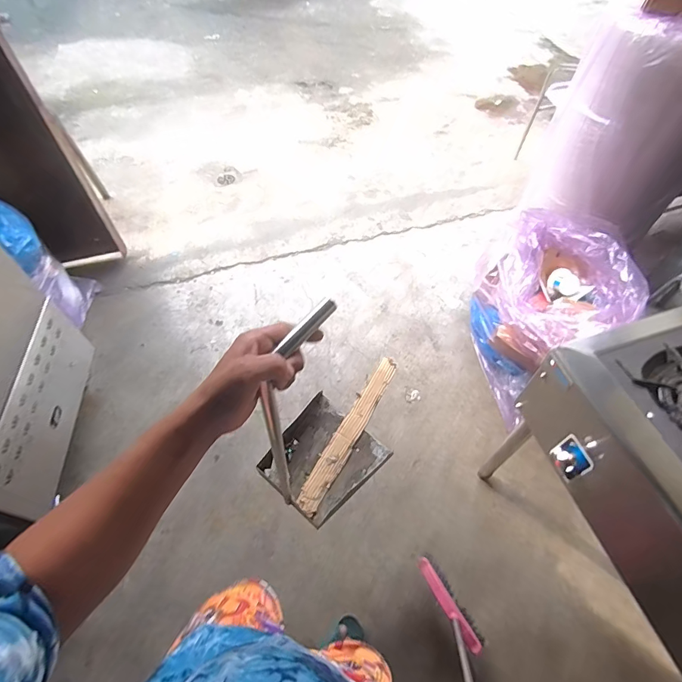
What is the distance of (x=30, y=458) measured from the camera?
124.1 centimetres

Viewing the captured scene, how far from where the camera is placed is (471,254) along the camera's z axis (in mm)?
2172

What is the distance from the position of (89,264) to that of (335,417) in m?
1.81

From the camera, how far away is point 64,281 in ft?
6.18

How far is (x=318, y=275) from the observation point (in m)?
2.11

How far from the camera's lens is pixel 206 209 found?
2.47 metres

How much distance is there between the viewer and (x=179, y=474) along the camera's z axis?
39.3 cm

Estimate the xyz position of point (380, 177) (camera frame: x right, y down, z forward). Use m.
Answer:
(0.261, -1.075, 2.658)

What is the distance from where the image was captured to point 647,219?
184.9cm

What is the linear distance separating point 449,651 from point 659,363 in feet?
3.40

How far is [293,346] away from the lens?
421 mm

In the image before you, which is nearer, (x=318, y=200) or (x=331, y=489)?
(x=331, y=489)

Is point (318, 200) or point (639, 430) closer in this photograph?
point (639, 430)

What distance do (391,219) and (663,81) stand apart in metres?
1.28

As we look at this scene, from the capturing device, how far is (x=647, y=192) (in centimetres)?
170.6

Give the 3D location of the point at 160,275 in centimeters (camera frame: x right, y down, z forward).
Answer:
(-94.3, -34.3, 210.1)

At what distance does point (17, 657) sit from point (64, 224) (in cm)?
222.7

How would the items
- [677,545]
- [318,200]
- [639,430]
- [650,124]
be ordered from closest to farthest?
[639,430], [677,545], [650,124], [318,200]

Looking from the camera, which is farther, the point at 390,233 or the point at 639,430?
the point at 390,233

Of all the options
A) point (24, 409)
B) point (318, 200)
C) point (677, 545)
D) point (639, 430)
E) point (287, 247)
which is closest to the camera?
point (639, 430)

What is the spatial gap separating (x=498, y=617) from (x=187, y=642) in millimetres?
1124

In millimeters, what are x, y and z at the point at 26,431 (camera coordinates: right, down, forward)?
(-970, 279, 1244)

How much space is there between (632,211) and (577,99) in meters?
0.54
